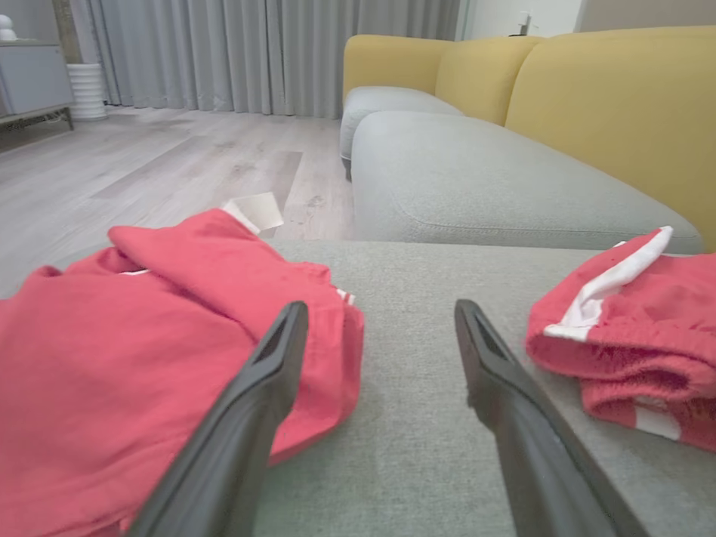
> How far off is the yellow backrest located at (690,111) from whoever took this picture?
0.668 metres
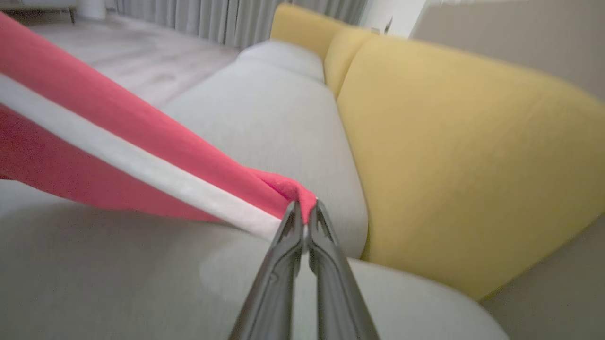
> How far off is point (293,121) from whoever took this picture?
0.702 metres
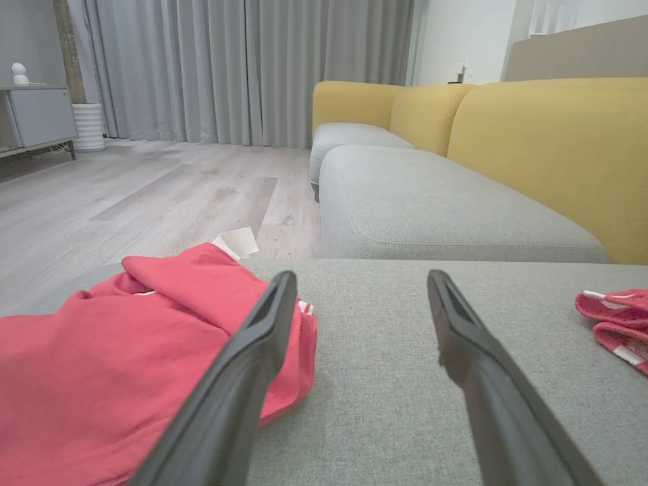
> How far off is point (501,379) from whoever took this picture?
0.062 metres
